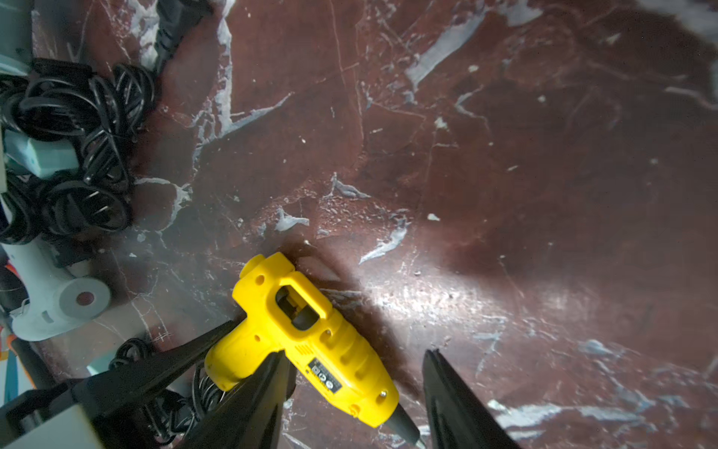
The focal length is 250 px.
Prompt: the depth at point (79,201)? Answer in a sentence.
Response: The distance between the camera and point (79,201) comes out to 20 cm.

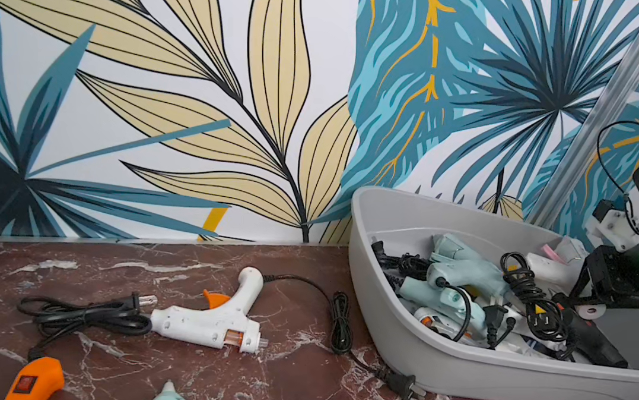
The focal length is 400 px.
Prompt: the depth at point (283,370)? Answer in a sentence.
Response: The distance between the camera and point (283,370) comes out to 39 cm.

